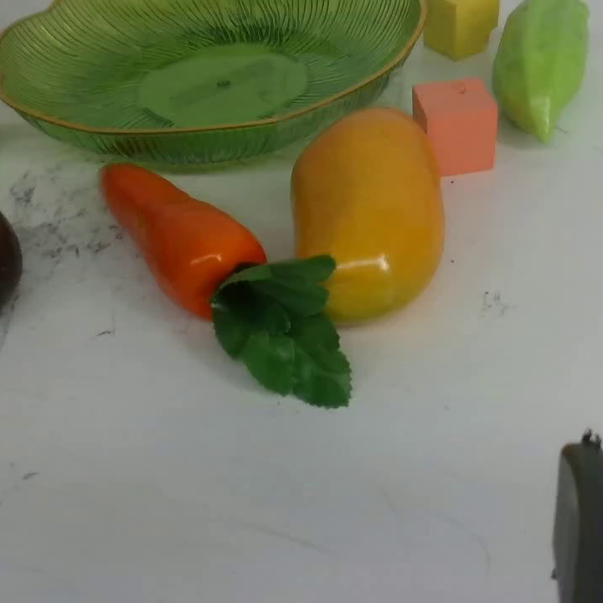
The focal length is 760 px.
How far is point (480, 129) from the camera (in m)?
0.375
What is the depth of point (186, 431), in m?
0.279
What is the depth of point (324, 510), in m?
0.252
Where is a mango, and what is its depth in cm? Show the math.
Location: (368, 208)
Opposite edges: (294, 225), (443, 206)
Apparent size = sqrt((443 - 294)^2 + (225 - 206)^2) = 150 px
Real size ≈ 6.2 cm
Depth = focal length * real size / apparent size = 760 * 6.2 / 150 = 31.4 cm
